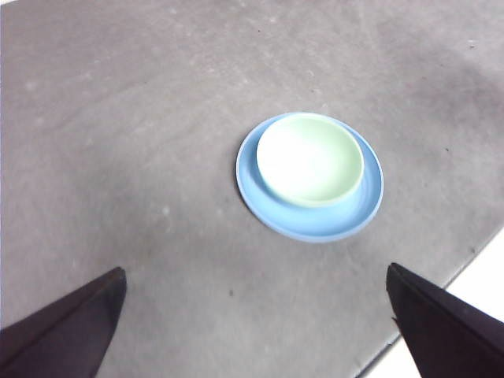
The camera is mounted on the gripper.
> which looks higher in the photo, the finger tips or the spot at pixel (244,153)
The spot at pixel (244,153) is higher in the photo.
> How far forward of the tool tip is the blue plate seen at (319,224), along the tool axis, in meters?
I'd say 0.312 m.
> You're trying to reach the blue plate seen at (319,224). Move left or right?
right
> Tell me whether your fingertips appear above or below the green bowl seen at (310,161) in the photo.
The fingertips appear below the green bowl seen at (310,161) in the photo.
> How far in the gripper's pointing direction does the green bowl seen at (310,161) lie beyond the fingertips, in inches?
15.3 in in the pointing direction.
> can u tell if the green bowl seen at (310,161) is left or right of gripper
Right, as far as I can tell.
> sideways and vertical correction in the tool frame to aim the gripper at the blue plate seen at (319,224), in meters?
Move 0.078 m to the right and 0.134 m down.
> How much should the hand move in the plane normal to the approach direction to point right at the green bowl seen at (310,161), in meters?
The in-plane displacement from the gripper axis to the green bowl seen at (310,161) amounts to 0.075 m to the right and 0.070 m down.
